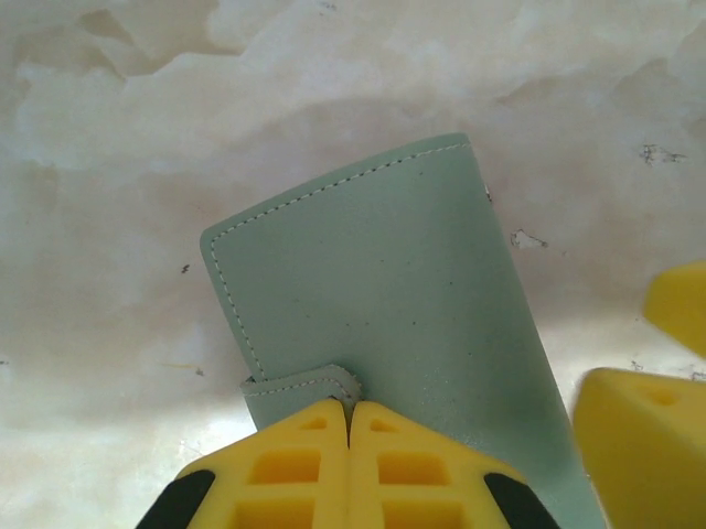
<question>Checking: how far is pixel [395, 228] from my camera right now?</question>
<answer>Somewhere near 4.0 in.</answer>
<question>Which lies at the greater depth: pixel [519, 249] or pixel [519, 399]?</question>
<answer>That's pixel [519, 249].</answer>
<question>What distance separates pixel [514, 258] from the camera?</question>
<answer>Maybe 5.4 in.</answer>
<question>I'm wondering how far pixel [519, 249] is from pixel [519, 399].</question>
<answer>The distance is about 2.0 in.</answer>
